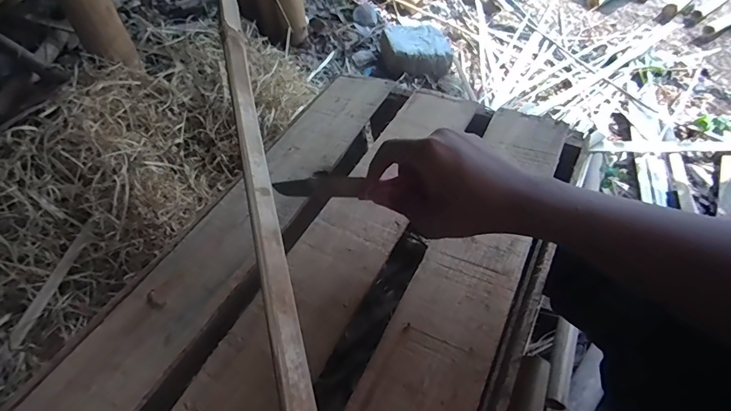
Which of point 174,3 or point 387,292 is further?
point 174,3

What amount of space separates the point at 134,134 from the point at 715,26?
1.977m

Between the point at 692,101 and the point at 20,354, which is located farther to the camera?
the point at 692,101

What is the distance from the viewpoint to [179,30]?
3.583 feet

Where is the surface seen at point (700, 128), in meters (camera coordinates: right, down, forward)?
(0.973, -0.225, 1.178)

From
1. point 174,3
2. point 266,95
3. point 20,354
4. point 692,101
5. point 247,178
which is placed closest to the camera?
point 247,178

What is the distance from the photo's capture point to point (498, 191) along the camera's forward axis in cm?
31.7

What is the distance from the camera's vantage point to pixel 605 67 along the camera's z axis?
1.397 metres

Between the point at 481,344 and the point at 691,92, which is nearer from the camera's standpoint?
the point at 481,344

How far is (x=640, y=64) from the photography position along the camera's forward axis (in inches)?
53.23

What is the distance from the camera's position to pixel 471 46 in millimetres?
1407

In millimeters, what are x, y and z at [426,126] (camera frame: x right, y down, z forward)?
(80, -104, 533)

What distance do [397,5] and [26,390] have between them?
1.536 metres

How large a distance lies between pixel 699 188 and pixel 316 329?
1.135 metres

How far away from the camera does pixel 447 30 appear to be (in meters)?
1.479

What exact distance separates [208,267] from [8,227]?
1.891 ft

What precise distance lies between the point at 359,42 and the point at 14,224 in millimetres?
1088

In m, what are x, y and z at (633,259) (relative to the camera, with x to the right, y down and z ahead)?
(0.217, 0.044, 0.330)

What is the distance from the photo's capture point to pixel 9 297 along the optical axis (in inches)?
28.44

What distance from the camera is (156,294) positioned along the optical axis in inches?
15.53

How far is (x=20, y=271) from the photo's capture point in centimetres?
73.3

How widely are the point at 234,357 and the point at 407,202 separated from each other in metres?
0.201

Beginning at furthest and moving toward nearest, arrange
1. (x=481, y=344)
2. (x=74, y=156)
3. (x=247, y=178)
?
(x=74, y=156) > (x=481, y=344) > (x=247, y=178)
